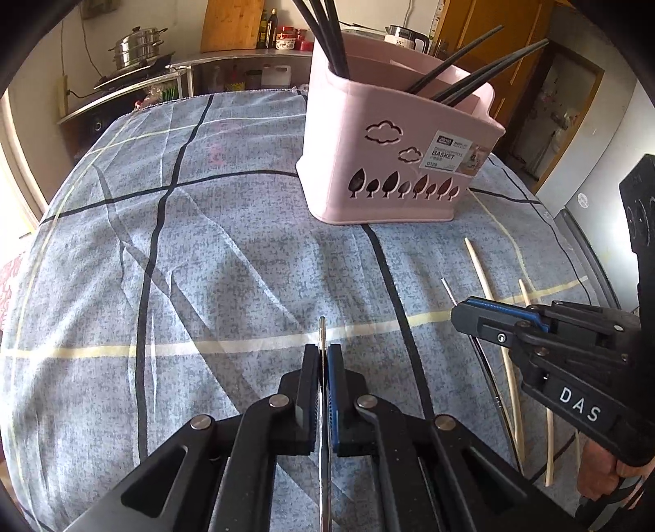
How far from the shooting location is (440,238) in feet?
0.66

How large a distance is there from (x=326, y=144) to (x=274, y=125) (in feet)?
0.56

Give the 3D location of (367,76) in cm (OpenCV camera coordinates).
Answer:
(2.9, -14.4, 12.6)

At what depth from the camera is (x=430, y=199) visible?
0.20 m

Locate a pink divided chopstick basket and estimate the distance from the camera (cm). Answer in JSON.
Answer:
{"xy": [368, 163], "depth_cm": 15.3}

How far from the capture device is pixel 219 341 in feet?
0.42

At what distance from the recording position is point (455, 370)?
0.14 metres

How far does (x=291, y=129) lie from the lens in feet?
0.86

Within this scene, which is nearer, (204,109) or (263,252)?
(263,252)

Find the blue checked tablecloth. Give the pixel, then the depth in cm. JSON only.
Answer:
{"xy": [204, 245], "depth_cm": 15.8}

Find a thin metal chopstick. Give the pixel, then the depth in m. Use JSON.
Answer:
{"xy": [321, 327], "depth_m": 0.140}

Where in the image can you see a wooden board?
[231,24]

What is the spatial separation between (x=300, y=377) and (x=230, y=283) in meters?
0.08

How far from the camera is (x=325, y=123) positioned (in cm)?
14.2

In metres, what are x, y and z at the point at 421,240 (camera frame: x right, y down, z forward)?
(0.079, -0.038, 0.194)

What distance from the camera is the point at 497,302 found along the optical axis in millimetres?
124

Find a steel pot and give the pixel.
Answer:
(136, 44)

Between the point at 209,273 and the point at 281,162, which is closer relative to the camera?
the point at 209,273

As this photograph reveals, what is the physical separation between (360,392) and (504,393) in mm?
134

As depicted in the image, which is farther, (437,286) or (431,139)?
(437,286)

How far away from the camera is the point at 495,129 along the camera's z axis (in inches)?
5.20

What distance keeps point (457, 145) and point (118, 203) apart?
29.6cm
